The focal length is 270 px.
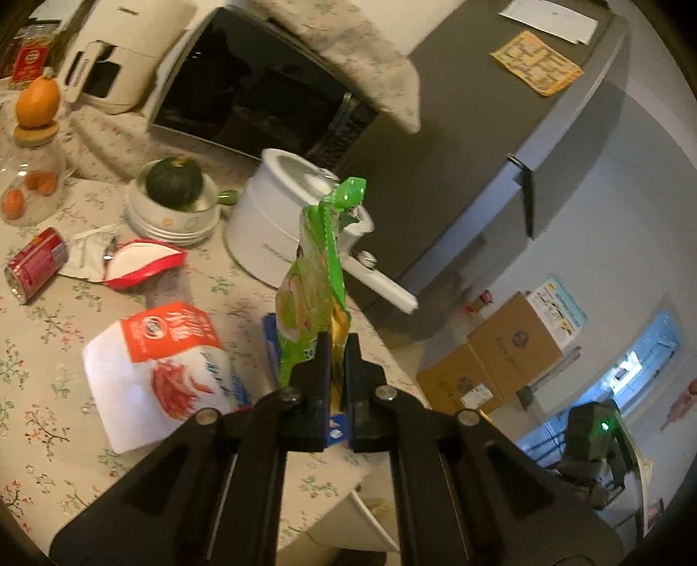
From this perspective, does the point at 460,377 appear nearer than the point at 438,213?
No

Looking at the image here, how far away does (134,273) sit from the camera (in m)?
0.24

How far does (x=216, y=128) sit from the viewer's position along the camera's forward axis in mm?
411

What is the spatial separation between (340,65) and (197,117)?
0.938 ft

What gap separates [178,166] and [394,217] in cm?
55.2

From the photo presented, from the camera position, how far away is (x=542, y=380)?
6.497 feet

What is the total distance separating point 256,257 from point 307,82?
35.0 cm

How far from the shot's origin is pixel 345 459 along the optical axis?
29.3cm

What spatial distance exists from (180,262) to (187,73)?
32.0 centimetres

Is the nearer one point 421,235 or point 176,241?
point 176,241

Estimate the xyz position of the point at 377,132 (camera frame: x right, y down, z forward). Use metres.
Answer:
(0.129, -0.460, 0.780)

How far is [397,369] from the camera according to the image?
0.52 metres

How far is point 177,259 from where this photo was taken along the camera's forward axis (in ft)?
0.93

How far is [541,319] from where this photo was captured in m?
0.79

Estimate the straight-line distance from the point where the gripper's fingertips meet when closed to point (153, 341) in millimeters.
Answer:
187

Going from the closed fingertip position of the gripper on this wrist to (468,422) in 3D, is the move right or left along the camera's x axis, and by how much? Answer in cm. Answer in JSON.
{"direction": "right", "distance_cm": 3.6}

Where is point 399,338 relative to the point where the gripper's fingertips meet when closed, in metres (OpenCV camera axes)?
(0.234, 0.206, 0.834)

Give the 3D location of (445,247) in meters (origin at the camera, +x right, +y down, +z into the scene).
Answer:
(0.263, -0.065, 0.611)

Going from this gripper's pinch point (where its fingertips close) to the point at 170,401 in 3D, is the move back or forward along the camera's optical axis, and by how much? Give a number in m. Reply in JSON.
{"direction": "forward", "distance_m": 0.047}

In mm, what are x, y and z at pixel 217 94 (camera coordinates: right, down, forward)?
(-210, -315, 356)

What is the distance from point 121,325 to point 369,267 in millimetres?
436

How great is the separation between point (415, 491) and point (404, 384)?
0.51 metres

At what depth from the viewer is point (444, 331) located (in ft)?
5.72

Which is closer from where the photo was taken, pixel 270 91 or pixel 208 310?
pixel 208 310

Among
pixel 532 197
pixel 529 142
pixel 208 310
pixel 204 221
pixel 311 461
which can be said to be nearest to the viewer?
pixel 311 461

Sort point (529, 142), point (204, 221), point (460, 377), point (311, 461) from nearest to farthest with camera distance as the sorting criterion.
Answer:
point (311, 461) → point (204, 221) → point (529, 142) → point (460, 377)

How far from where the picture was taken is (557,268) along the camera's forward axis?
7.041 ft
